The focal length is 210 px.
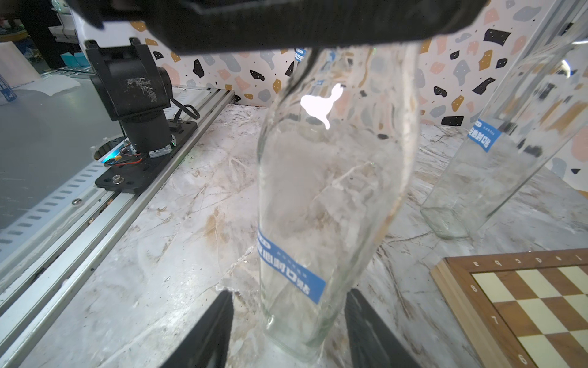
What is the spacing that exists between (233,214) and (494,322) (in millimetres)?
287

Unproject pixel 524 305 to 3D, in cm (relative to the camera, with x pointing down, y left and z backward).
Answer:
(10.5, -21.6, -18.9)

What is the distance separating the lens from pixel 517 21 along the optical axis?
1.484ft

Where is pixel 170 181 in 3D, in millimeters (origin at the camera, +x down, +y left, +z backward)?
(-2, 187, -323)

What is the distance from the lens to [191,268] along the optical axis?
22.8cm

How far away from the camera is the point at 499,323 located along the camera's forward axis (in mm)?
179

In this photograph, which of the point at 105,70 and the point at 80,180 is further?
the point at 80,180

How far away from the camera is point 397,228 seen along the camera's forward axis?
0.284m

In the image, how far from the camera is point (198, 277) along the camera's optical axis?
0.725ft

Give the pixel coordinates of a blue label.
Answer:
[291,274]

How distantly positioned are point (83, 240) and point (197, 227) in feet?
0.421

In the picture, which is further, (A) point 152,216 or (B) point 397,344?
(A) point 152,216

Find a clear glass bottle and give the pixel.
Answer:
(331, 191)

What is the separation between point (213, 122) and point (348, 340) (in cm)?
44.7

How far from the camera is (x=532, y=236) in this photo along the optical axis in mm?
289

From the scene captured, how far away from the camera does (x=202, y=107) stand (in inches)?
20.51

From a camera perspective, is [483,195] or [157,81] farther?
[157,81]

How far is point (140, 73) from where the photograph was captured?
0.901 ft

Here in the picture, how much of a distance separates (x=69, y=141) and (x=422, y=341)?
59.9 centimetres
